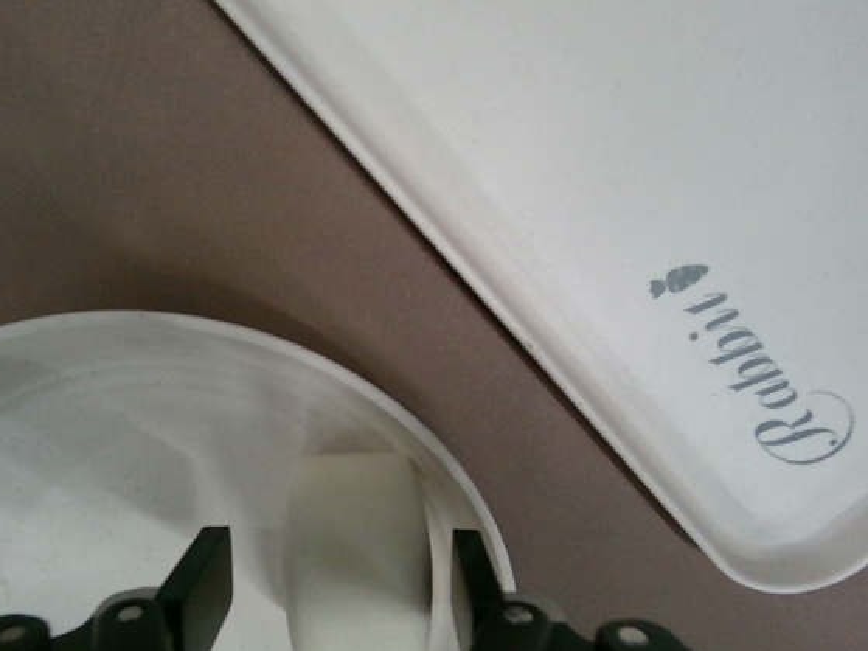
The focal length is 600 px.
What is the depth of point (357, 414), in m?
0.170
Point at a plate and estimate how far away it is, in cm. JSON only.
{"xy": [62, 440], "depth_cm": 16.5}
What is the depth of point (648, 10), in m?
0.147
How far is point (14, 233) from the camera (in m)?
0.152
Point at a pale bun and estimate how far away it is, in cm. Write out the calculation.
Position in the image: (357, 580)
Endpoints: (285, 571), (431, 564)
Apparent span = sqrt((431 - 285)^2 + (571 - 564)^2) = 146 px
True span: about 3.6 cm
Depth = focal length * true span / apparent span = 600 * 3.6 / 146 = 14.8 cm
